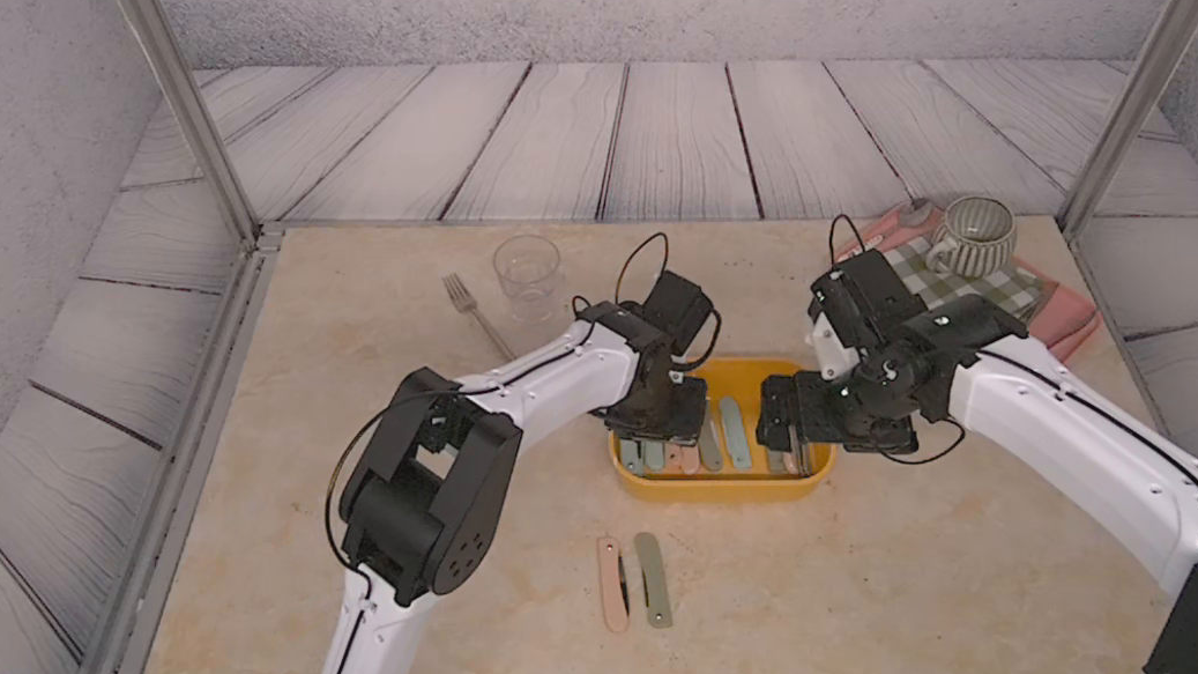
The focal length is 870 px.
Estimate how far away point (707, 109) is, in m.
1.14
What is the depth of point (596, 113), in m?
1.14
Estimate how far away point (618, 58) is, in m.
1.08
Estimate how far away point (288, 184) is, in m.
1.22
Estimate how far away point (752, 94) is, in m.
1.12
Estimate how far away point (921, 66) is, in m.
1.09
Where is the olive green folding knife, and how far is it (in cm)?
(648, 560), 92.0 cm
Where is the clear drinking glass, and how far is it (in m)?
(526, 264), 1.156 m
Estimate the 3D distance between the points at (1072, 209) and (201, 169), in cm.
119.8
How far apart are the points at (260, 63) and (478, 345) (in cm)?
44.0
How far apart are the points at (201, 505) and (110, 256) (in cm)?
28.6
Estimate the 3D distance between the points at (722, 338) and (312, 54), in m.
0.62
